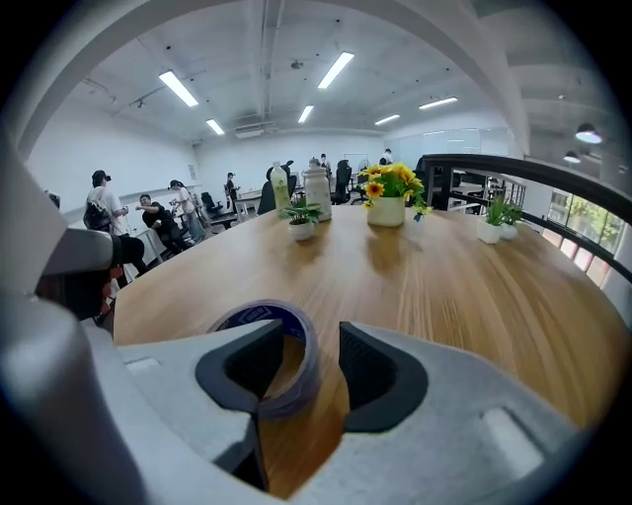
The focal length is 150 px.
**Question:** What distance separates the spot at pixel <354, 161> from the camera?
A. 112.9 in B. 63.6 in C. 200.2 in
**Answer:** C.

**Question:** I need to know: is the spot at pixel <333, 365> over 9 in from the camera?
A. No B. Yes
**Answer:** A.

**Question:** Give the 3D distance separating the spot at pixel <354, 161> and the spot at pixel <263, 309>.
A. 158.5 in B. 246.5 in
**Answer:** B.

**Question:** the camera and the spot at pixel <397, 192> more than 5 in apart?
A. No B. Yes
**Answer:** B.

